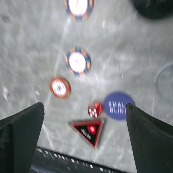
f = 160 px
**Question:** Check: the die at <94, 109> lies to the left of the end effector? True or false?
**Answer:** False.

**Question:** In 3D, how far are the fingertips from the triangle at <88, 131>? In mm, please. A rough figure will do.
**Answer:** Approx. 135 mm.

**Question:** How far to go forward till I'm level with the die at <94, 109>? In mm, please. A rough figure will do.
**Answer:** Approx. 50 mm.

